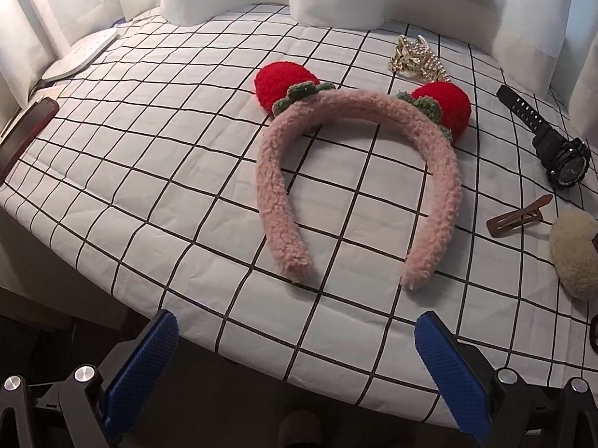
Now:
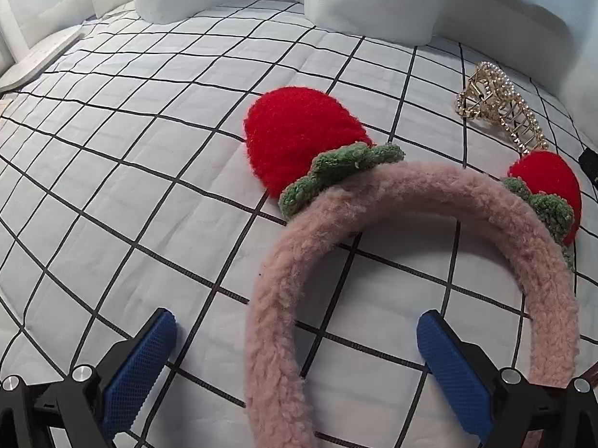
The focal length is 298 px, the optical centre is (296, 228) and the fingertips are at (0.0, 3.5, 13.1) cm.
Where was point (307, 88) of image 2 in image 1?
[289, 62]
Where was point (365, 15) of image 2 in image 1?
[330, 13]
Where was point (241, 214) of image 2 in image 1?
[254, 126]
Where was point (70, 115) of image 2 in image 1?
[131, 89]
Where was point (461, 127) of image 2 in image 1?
[390, 78]
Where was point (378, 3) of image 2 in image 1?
[337, 4]
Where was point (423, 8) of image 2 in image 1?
[369, 4]
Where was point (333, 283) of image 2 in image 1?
[303, 151]
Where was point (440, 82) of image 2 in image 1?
[381, 52]
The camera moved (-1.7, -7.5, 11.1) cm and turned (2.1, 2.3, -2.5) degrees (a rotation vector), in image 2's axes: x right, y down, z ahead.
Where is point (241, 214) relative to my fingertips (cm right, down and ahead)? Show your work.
In image 1: (254, 126)
Lens distortion: too large to triangulate
Depth by eye ≈ 13.7 cm
Right of the camera = (x - centre x) × depth / focal length = (241 - 296) × 13.7 / 298 = -2.5 cm
Down from the camera = (y - centre y) × depth / focal length = (214 - 228) × 13.7 / 298 = -0.6 cm
Offset = (right, down, depth) - fingertips = (-2.5, -0.6, 13.7) - (0.0, 3.5, 13.1) = (-2.5, -4.1, 0.6) cm
Is that point where the fingertips would close? no
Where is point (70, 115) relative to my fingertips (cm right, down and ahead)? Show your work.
In image 1: (131, 89)
Lens distortion: too large to triangulate
Depth by eye ≈ 18.0 cm
Right of the camera ≈ -18.8 cm
Down from the camera ≈ -9.4 cm
Offset = (right, down, depth) - fingertips = (-18.8, -9.4, 18.0) - (0.0, 3.5, 13.1) = (-18.8, -12.9, 4.9) cm
Is that point where the fingertips would close? no
